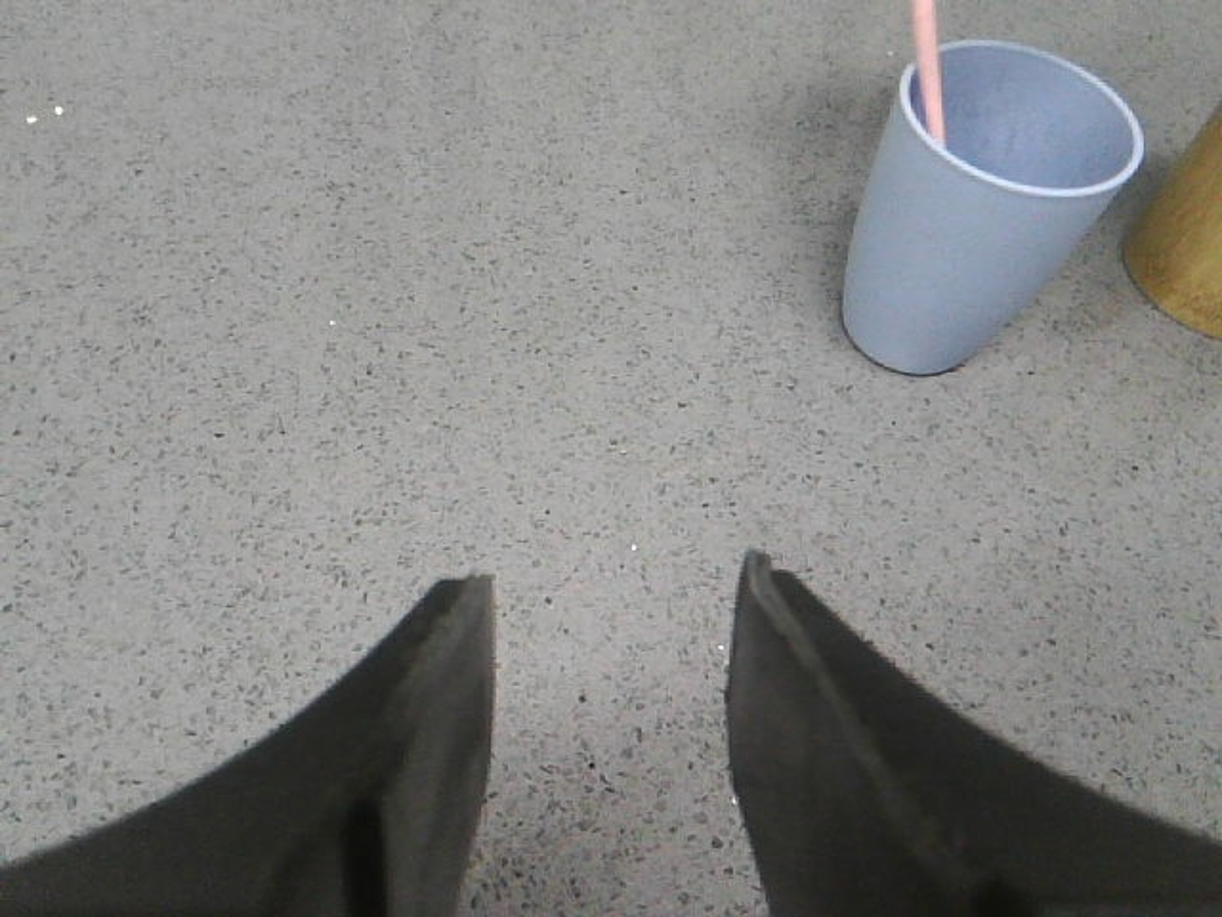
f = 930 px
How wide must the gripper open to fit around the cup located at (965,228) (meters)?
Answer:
That'd be about 0.071 meters.
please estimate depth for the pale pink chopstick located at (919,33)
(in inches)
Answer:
Maybe 11.9 inches.
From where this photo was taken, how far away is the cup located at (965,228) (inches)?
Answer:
11.6 inches or so.
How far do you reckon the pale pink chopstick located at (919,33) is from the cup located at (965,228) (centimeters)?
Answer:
The distance is about 6.5 centimeters.
